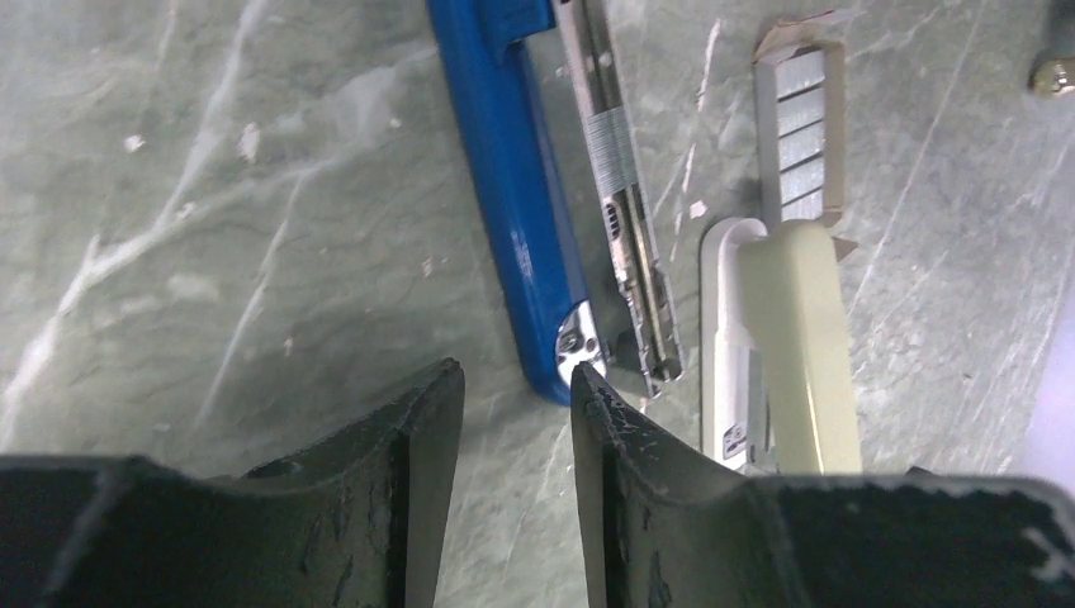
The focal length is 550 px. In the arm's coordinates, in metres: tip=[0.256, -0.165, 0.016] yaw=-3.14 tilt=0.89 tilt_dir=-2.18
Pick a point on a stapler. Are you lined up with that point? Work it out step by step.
Stapler: pixel (483, 28)
Going straight down, the gripper lands at: (490, 360)
Error right in the image ~ -0.010 m
Error up in the image ~ 0.085 m
Image right, in the arm's axes = (cos(yaw), sin(yaw)) = (cos(-3.14), sin(-3.14)) = (-1.000, -0.002)
Image up, in the arm's axes = (-sin(yaw), cos(yaw)) = (0.002, -1.000)
Move = error right * image right + error up * image up = -0.010 * (-1.000, -0.002) + 0.085 * (0.002, -1.000) = (0.010, -0.085) m
New position = tip + move = (0.256, -0.165) + (0.010, -0.085) = (0.266, -0.250) m
Length of the move = sqrt(0.010**2 + (-0.085)**2) = 0.086 m
Lined up (within 0.02 m)? 0.086 >= 0.02, so no
